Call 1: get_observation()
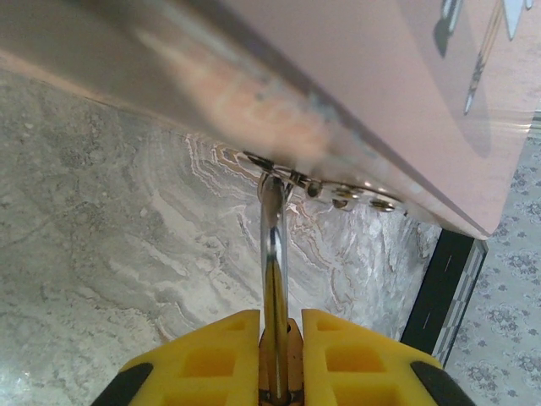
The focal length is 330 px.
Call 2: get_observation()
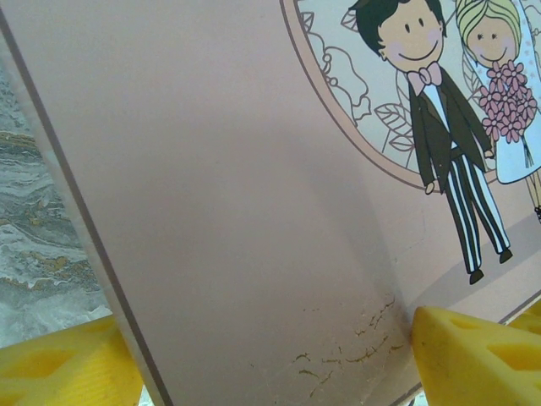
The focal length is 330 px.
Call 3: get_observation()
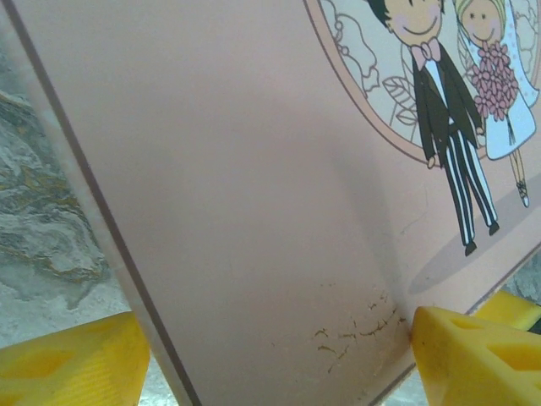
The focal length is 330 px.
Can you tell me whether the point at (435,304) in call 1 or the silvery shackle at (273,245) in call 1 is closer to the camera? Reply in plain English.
The silvery shackle at (273,245) in call 1 is nearer.
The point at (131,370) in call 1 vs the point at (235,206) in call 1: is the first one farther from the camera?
No
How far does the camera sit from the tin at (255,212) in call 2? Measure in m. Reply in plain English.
Approximately 0.076 m.
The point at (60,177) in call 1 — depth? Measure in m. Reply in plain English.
The camera is 0.090 m from the point at (60,177) in call 1.
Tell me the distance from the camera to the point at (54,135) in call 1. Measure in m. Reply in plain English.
Around 0.087 m.
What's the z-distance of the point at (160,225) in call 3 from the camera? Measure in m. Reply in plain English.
Its depth is about 0.065 m.
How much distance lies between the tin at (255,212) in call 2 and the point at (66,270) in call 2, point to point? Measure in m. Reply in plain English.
roughly 0.106 m
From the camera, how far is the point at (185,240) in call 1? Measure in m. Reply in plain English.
Maybe 0.129 m.
